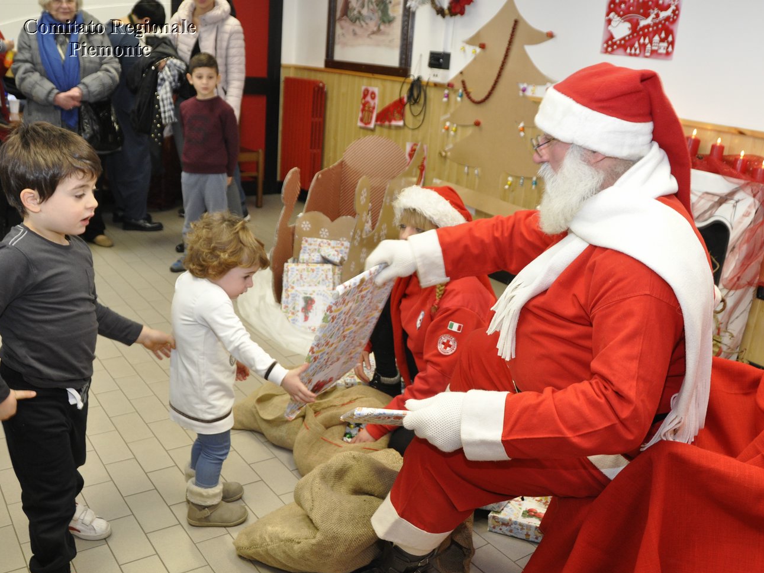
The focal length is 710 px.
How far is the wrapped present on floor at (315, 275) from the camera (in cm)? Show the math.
Edges: (282, 275), (340, 276)
Actual size ≈ 32.7 cm
Size in the image = √((340 − 282)² + (276 − 275)²) = 58 px
Distance = focal length × actual size ÷ size in the image = 710 × 32.7 ÷ 58 = 400.3 cm
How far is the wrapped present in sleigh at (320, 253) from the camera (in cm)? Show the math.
Edges: (300, 249), (348, 253)
Actual size ≈ 27.8 cm
Size in the image = √((348 − 300)² + (253 − 249)²) = 48 px
Distance = focal length × actual size ÷ size in the image = 710 × 27.8 ÷ 48 = 411.2 cm
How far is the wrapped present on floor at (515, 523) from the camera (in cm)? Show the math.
Edges: (487, 518), (542, 518)
Actual size ≈ 18.9 cm
Size in the image = 542 − 487 = 55 px
Distance = focal length × actual size ÷ size in the image = 710 × 18.9 ÷ 55 = 244.0 cm
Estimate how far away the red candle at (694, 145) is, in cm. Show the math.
Edges: (693, 128), (696, 157)
Actual size ≈ 15.7 cm
Size in the image = √((696 − 693)² + (157 − 128)²) = 29 px
Distance = focal length × actual size ÷ size in the image = 710 × 15.7 ÷ 29 = 384.4 cm
